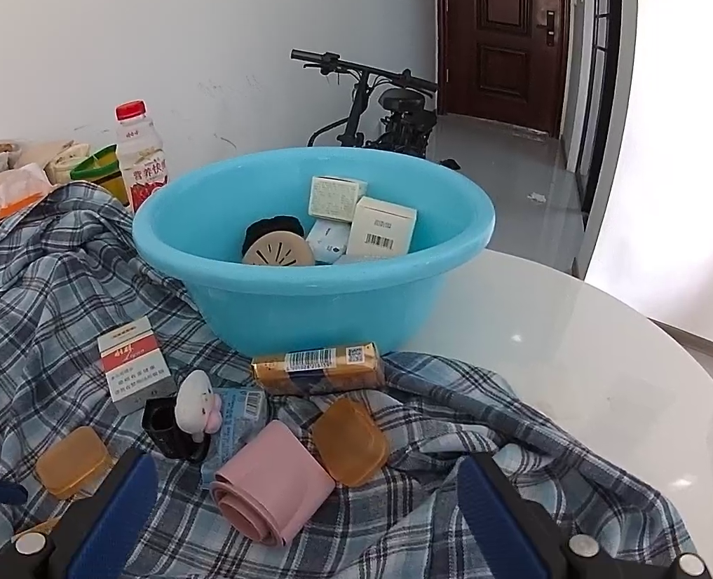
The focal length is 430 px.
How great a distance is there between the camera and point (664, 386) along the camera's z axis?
34.4cm

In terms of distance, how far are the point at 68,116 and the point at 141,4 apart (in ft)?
1.231

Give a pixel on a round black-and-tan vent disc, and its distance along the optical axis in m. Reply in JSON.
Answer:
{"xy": [277, 247], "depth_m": 0.409}

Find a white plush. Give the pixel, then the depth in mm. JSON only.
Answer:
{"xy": [197, 404], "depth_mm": 257}

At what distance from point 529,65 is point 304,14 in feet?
8.752

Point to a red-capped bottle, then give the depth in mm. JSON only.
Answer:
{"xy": [140, 155], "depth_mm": 495}

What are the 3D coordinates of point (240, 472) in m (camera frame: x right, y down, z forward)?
(-0.066, 0.105, 0.227)

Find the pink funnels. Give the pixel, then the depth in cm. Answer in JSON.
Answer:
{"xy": [275, 482], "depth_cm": 23.2}

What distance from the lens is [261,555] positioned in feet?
0.748

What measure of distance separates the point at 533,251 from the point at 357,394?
6.127 feet

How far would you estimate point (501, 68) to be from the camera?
3450 millimetres

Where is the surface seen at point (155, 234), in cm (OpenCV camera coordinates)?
(-14.9, -4.4, 29.8)

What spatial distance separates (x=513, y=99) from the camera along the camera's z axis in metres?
3.575

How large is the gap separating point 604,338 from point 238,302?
36.4cm

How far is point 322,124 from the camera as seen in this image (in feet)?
6.378

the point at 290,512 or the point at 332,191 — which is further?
the point at 332,191

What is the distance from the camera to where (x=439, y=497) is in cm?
22.9

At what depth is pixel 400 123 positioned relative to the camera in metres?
1.797

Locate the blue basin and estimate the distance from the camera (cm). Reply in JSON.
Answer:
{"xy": [313, 296], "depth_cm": 25.9}

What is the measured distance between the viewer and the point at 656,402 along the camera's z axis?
1.079 feet

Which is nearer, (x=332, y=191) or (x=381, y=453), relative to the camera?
(x=381, y=453)

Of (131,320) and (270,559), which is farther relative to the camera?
(131,320)
